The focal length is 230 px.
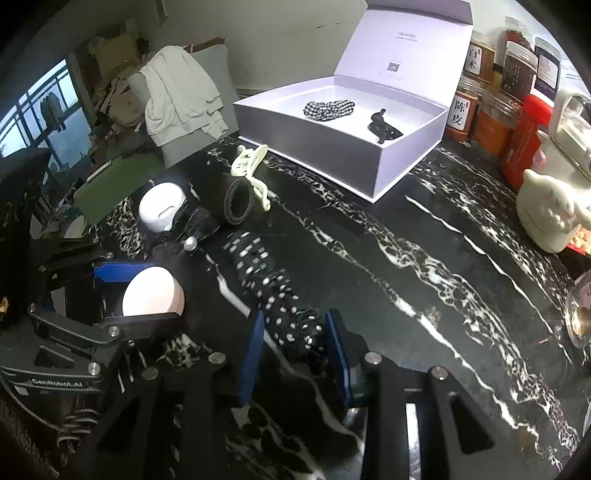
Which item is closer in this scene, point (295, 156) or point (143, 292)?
point (143, 292)

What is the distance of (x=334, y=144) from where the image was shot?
0.187m

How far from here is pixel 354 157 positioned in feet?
0.592

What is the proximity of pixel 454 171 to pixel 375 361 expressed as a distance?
27.6cm

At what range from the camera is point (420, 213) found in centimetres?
18.6

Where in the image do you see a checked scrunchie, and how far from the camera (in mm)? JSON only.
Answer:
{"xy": [329, 109], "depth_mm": 288}

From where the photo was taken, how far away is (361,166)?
0.598 feet

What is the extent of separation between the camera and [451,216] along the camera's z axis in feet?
0.596

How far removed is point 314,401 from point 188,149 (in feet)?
2.921

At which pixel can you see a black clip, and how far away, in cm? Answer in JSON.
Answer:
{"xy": [383, 127], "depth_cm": 25.3}

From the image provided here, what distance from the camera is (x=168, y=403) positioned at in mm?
60

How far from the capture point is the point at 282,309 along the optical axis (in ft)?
0.428

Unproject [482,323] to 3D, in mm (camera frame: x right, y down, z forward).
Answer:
(143, 51, 122)

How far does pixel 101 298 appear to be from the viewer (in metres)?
0.162

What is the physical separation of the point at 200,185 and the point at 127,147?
2.704 ft

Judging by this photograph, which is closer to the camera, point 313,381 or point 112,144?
point 313,381

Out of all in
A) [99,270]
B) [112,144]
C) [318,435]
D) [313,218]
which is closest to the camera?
[318,435]

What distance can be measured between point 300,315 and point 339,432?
7.5cm

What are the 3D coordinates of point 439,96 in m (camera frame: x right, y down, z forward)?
(0.220, -0.240, 0.225)
